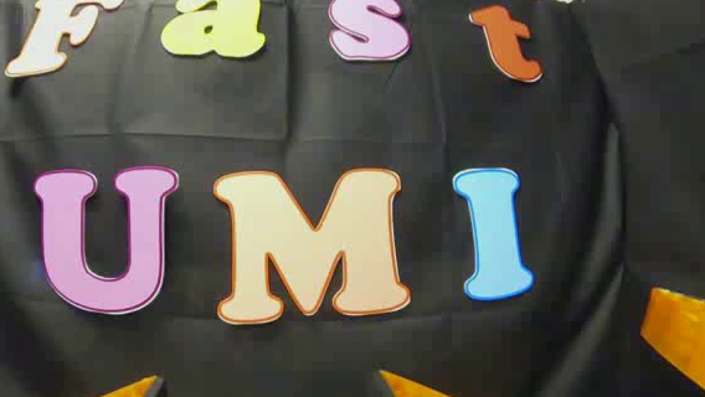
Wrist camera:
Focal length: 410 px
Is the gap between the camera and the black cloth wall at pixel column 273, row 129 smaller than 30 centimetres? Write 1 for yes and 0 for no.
0

